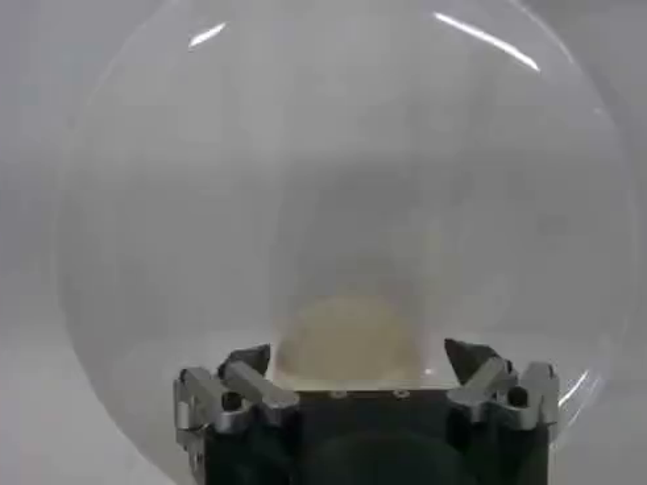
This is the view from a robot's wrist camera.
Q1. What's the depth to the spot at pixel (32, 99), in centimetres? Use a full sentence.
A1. The spot at pixel (32, 99) is at a depth of 26.0 cm.

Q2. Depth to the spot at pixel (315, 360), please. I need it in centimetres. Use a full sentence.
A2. The range from the camera to the spot at pixel (315, 360) is 24.0 cm.

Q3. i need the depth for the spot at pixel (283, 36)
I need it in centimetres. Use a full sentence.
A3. The spot at pixel (283, 36) appears at a camera distance of 24.2 cm.

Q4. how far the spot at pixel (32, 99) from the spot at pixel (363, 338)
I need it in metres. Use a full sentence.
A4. The segment joining the spot at pixel (32, 99) and the spot at pixel (363, 338) has a length of 0.240 m.

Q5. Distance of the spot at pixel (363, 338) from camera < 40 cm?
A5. yes

